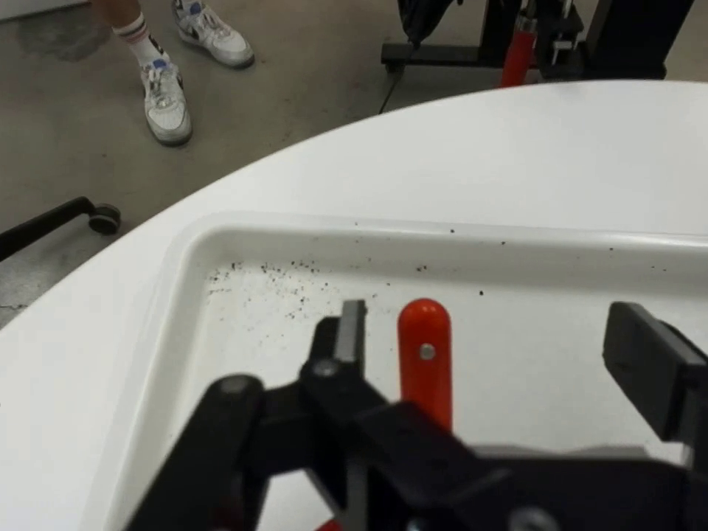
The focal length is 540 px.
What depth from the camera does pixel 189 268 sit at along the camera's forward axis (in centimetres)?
28.0

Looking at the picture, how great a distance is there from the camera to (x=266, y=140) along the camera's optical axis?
55.33 inches

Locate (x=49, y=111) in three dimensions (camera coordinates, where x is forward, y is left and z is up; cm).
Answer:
(150.6, 81.9, 41.5)

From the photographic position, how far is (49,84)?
1576mm

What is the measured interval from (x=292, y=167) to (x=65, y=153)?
1288mm

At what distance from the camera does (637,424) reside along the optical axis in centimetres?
24.5

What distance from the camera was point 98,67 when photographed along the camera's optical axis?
5.271ft

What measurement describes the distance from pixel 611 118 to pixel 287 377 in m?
0.278

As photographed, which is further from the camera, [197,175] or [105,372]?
[197,175]

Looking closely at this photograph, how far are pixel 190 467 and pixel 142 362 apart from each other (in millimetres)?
171

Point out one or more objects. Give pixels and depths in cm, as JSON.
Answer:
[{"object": "spoon handle", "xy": [425, 353], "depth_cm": 16.4}]

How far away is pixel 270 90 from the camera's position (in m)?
1.510

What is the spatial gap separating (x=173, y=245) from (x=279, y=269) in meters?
0.056

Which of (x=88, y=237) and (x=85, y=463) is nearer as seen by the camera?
(x=85, y=463)

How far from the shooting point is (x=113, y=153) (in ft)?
4.617

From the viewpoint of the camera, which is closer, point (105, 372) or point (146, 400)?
point (146, 400)

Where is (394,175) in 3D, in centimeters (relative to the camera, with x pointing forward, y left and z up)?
(34.5, -2.6, 5.8)

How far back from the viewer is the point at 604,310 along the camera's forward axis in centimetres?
27.9
